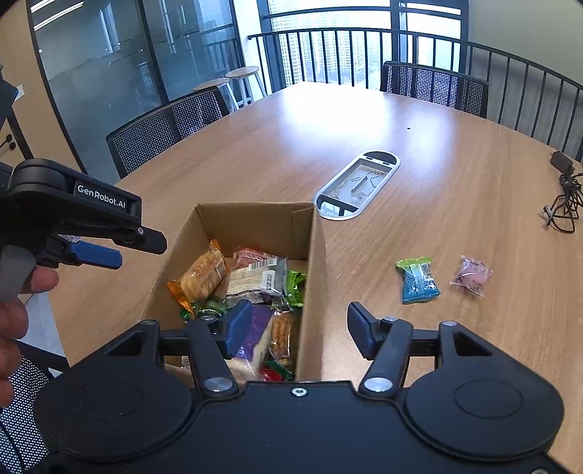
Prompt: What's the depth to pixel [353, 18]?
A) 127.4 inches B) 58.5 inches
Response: B

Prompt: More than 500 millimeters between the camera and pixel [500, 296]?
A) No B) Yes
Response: A

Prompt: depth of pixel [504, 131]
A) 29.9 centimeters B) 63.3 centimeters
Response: B

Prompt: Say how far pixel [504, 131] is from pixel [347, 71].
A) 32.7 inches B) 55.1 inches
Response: B

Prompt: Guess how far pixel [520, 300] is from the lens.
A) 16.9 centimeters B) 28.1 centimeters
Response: B

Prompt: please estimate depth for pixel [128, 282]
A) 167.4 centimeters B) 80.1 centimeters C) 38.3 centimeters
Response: C

